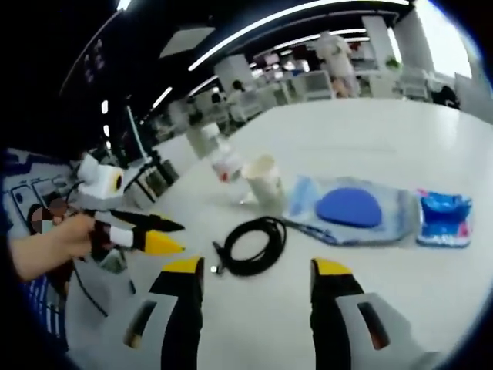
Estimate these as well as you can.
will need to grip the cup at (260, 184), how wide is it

about 0.055 m

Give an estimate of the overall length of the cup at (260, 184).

about 0.089 m

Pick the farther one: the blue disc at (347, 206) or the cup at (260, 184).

the cup

